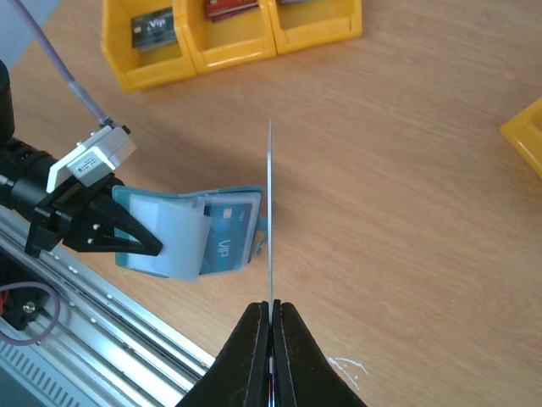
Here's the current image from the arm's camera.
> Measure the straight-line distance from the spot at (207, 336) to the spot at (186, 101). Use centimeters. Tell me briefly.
Between the spot at (207, 336) and the spot at (186, 101), the distance is 34.1 cm.
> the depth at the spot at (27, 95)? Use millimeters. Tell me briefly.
Seen from the camera, the spot at (27, 95) lies at a depth of 576 mm.
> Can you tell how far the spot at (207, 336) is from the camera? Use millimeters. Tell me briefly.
Along the camera's viewing axis, the spot at (207, 336) is 420 mm out.
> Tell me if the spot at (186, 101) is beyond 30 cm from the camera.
Yep.
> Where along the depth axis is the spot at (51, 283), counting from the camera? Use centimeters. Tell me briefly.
In this image, the depth of the spot at (51, 283) is roughly 47.8 cm.
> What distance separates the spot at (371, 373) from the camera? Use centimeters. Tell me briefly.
Looking through the camera, the spot at (371, 373) is about 37.6 cm away.
